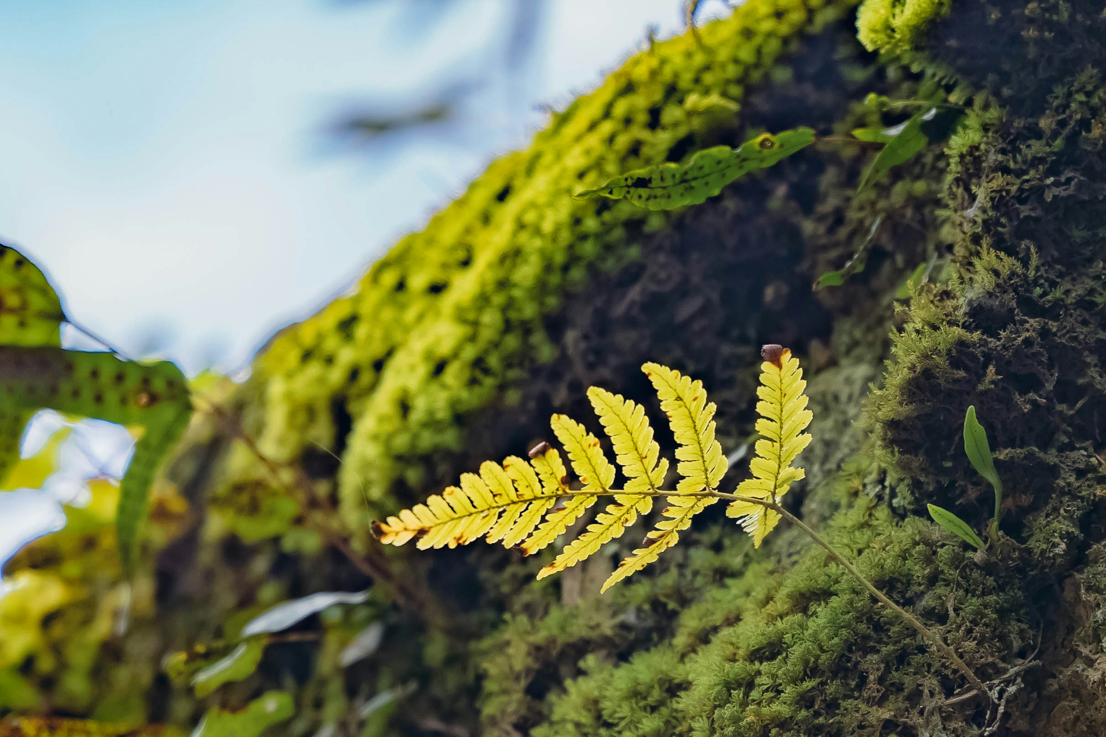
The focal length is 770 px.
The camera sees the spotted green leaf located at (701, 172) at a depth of 22.4 cm.
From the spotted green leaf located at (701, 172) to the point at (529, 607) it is 17.5 cm.
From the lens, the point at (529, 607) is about 29.9 cm away.
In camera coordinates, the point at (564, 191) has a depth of 29.5 cm.
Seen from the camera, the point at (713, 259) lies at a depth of 28.6 cm.
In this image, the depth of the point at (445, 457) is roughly 31.2 cm.
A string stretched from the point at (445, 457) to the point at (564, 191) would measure 11.6 cm.
